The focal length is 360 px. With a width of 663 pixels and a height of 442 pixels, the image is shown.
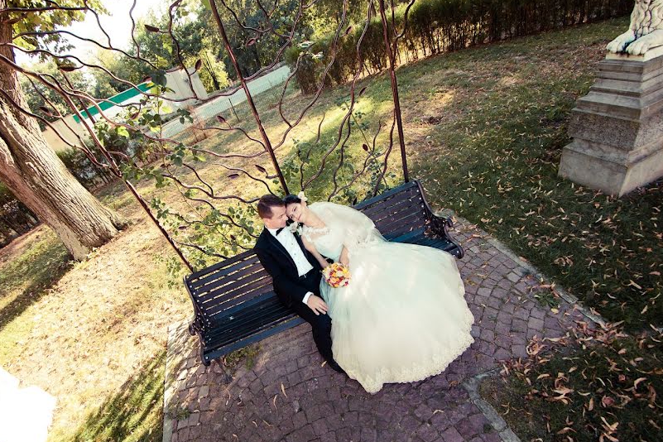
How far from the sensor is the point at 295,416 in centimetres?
339

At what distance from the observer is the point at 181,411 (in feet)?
12.6

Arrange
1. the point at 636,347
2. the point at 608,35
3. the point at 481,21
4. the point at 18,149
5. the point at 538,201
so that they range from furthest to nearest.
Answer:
1. the point at 481,21
2. the point at 608,35
3. the point at 18,149
4. the point at 538,201
5. the point at 636,347

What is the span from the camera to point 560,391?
3.03m

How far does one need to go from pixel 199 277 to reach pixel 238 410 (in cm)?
147

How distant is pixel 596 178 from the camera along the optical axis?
4.86 meters

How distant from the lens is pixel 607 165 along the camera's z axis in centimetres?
466

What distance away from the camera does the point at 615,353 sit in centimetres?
319

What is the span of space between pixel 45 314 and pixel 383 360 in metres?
6.38

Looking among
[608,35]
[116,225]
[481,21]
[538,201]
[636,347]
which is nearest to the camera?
[636,347]

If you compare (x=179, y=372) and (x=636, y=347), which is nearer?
(x=636, y=347)

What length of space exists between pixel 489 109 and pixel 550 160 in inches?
107

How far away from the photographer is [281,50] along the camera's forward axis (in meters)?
3.29

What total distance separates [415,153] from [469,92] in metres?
3.31

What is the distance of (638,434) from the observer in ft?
8.89

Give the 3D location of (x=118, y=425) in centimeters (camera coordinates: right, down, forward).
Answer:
(-242, 232, 394)

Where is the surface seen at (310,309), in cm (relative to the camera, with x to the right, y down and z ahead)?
(-21, 89, 353)

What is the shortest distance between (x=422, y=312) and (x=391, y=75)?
94.5 inches

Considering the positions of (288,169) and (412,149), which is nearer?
(288,169)

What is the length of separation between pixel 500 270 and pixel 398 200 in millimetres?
1476

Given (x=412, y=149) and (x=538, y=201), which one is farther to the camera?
(x=412, y=149)

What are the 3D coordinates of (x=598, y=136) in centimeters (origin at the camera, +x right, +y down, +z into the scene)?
(340, -108, 463)

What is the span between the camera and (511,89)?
28.0 ft
